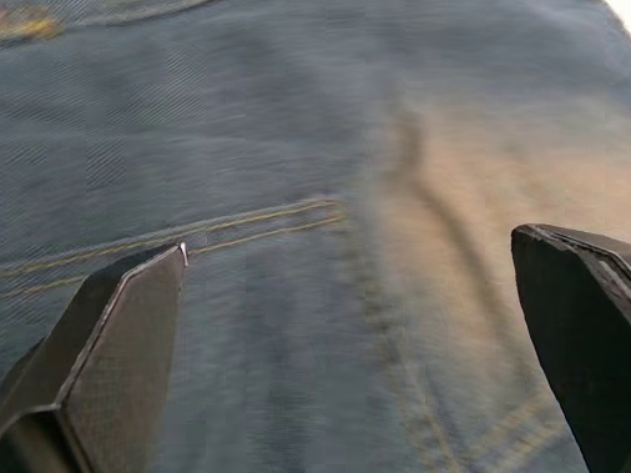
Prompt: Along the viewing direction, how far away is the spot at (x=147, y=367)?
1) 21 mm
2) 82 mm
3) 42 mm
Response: 2

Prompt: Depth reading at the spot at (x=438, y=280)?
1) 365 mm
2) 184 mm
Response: 2

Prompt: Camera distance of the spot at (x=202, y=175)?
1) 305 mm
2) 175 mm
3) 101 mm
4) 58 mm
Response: 2

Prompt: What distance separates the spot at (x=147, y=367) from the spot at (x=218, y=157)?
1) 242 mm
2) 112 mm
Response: 2

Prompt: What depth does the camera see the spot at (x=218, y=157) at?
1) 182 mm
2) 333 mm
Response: 1

